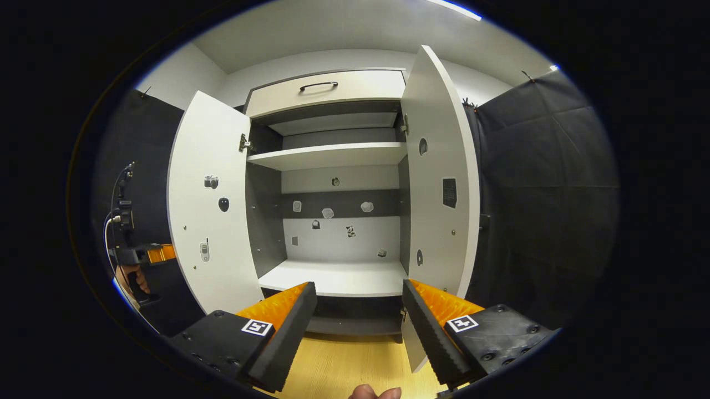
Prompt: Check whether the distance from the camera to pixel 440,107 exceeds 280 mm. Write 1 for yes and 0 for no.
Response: 0

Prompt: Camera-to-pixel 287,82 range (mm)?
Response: approximately 388 mm

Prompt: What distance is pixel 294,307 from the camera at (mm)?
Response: approximately 99 mm

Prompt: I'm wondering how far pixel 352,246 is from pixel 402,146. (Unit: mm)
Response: approximately 477 mm

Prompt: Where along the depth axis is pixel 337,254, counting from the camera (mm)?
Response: approximately 701 mm

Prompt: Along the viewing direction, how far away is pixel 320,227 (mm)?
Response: approximately 696 mm

